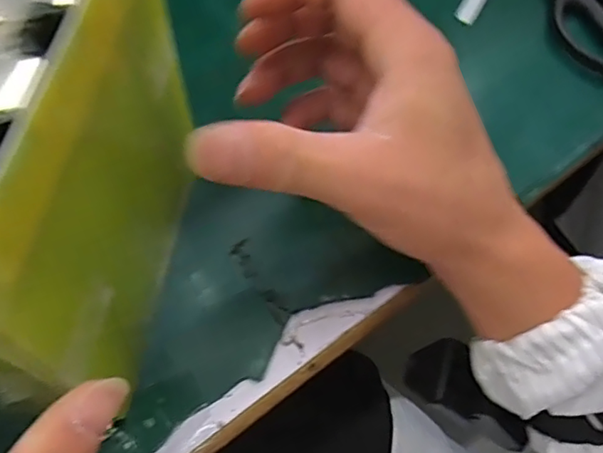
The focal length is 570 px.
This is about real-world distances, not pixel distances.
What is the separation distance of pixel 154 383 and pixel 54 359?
0.08 meters

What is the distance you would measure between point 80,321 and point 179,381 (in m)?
0.07

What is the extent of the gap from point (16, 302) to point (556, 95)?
11.88 inches

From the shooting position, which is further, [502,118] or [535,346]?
[502,118]

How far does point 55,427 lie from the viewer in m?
0.16

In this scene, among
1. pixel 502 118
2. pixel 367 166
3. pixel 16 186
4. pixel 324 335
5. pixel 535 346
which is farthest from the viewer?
pixel 502 118

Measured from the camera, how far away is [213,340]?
253 millimetres

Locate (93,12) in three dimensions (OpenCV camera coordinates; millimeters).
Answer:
(-56, -58, 155)

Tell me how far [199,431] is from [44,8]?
0.17m

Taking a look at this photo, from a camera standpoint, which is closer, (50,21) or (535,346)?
(50,21)

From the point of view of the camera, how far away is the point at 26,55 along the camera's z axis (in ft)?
0.45

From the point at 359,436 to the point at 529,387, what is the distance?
0.553 feet

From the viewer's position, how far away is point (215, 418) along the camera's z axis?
239mm

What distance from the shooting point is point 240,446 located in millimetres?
382

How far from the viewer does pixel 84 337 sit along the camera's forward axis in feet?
0.61

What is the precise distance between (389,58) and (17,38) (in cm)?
11.7

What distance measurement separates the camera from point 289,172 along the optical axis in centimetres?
18.3

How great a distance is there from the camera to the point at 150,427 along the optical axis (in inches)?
9.22

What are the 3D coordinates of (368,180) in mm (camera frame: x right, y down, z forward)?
(22, -15, 187)

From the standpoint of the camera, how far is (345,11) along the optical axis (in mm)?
205

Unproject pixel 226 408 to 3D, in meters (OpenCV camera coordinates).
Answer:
(-0.032, 0.077, 0.241)

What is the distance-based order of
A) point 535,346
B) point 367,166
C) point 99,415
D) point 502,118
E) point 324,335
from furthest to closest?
point 502,118
point 324,335
point 535,346
point 367,166
point 99,415

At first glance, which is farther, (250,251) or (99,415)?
(250,251)
